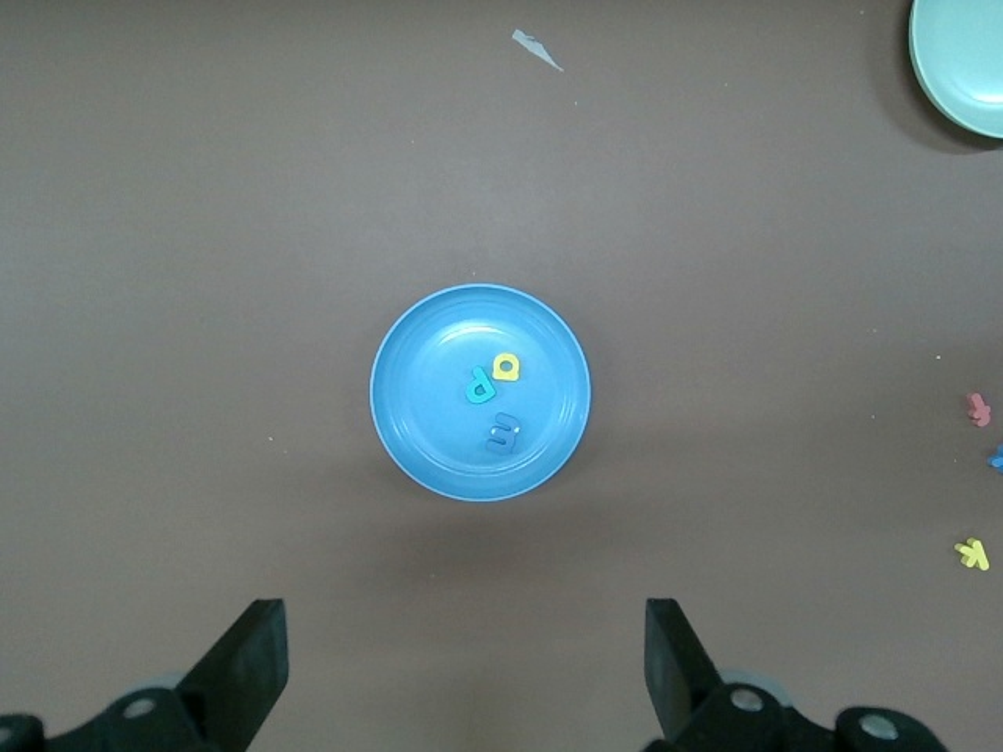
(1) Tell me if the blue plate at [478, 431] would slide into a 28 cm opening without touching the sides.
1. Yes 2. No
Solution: 1.
